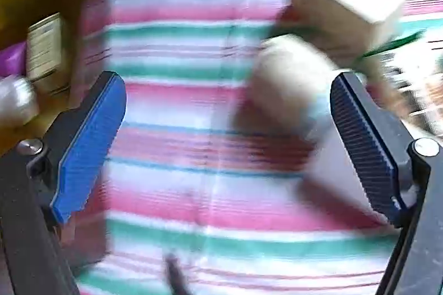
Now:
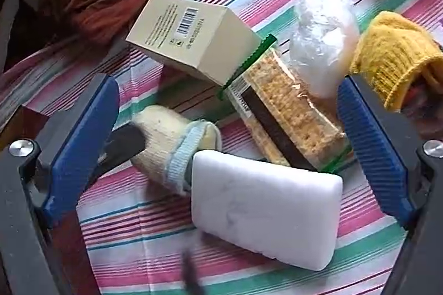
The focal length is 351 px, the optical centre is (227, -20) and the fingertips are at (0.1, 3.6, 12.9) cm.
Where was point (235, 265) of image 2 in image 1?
[329, 225]
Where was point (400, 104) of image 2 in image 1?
out of view
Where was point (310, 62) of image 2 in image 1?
out of view
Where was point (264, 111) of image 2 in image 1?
[406, 89]
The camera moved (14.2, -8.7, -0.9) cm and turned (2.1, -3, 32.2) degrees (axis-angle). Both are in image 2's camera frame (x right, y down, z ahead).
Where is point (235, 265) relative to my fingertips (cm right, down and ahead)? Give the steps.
Same point in image 1: (329, 225)
Lens distortion: too large to triangulate
Depth by eye ≈ 17.3 cm
Right of the camera ≈ 0.5 cm
Down from the camera ≈ 18.7 cm
Offset = (right, down, depth) − fingertips = (0.5, 18.7, 17.3) − (0.1, 3.6, 12.9) = (0.4, 15.1, 4.4) cm
Between the fingers? no
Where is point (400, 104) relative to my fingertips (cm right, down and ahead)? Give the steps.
Same point in image 1: out of view, so can't triangulate
Depth by eye ≈ 13.6 cm
Right of the camera ≈ 7.8 cm
Down from the camera ≈ 5.5 cm
Offset = (right, down, depth) − fingertips = (7.8, 5.5, 13.6) − (0.1, 3.6, 12.9) = (7.7, 1.9, 0.7) cm
Between the fingers? no
